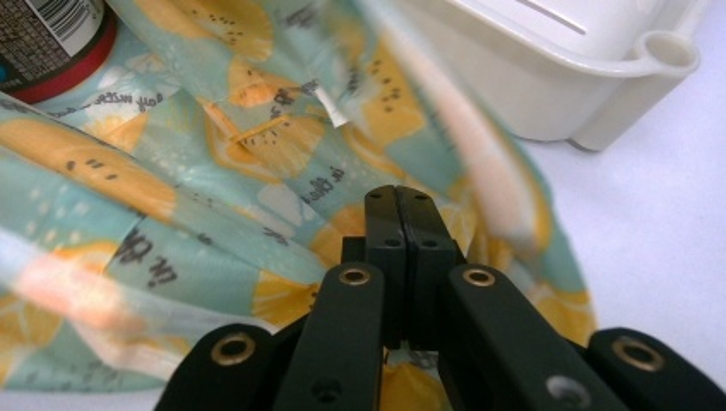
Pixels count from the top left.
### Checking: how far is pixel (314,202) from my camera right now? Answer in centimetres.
~9.8 cm

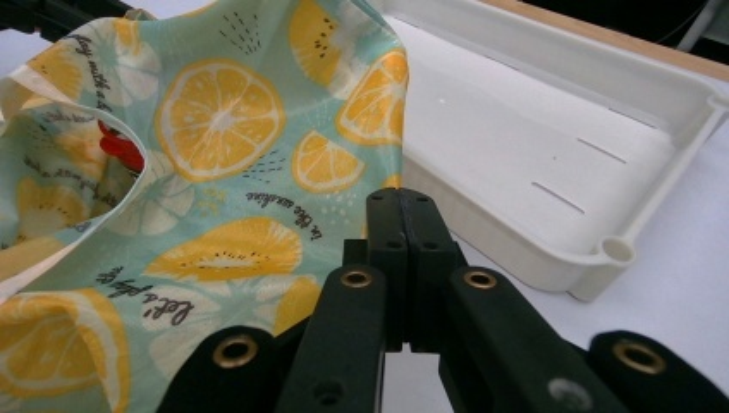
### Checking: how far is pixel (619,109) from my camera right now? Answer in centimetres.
~29.0 cm

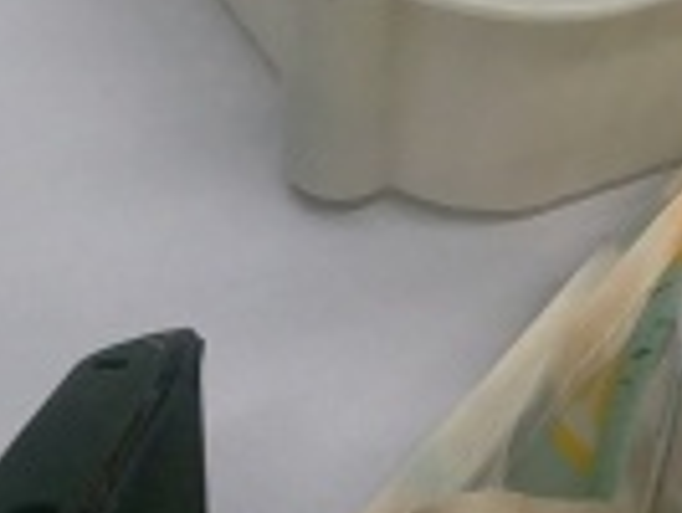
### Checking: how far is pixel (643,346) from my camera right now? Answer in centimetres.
~9.1 cm

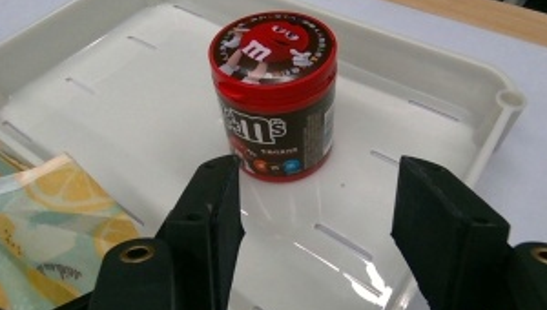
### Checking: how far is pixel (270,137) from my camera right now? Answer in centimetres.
~20.5 cm

